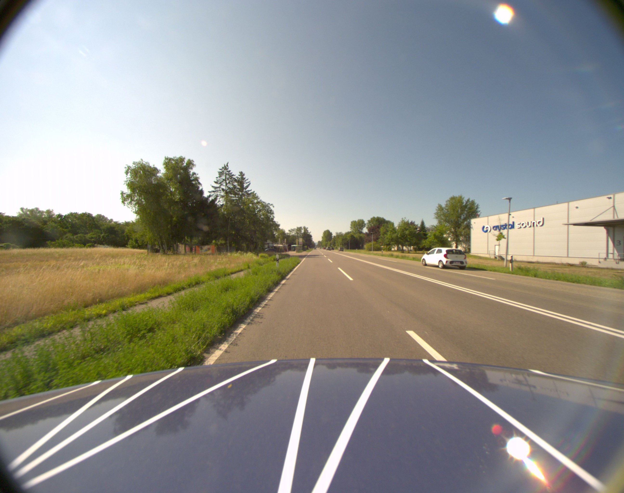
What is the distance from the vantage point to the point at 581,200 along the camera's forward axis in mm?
31202

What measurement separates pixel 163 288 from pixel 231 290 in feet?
12.6

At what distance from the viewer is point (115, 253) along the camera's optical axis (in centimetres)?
2828

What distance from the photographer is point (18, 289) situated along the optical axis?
590 centimetres

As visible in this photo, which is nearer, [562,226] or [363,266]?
[363,266]

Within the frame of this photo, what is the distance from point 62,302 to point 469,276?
16639 mm

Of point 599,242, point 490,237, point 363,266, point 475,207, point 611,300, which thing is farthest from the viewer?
point 475,207

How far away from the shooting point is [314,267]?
17223mm

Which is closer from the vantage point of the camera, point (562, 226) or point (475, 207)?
point (562, 226)

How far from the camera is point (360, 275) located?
12.0 meters

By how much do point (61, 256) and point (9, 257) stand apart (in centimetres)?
376

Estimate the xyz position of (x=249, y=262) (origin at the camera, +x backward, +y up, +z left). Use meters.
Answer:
(-21.15, -1.27, 6.12)

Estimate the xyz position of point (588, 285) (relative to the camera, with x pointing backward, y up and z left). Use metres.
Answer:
(-9.13, -1.53, -11.47)

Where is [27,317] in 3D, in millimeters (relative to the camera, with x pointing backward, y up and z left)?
(-4906, -1523, 6399)

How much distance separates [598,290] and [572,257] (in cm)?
3596

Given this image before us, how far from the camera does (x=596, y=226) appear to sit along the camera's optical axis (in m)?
28.1

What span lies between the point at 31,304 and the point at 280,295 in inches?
237

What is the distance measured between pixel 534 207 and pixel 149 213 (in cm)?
6562

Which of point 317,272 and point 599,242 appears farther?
point 599,242

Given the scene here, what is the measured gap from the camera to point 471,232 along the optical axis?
211 feet

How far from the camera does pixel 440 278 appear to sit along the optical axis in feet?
34.7

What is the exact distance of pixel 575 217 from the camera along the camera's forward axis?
3190cm

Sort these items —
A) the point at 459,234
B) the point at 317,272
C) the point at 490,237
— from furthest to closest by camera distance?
the point at 459,234
the point at 490,237
the point at 317,272
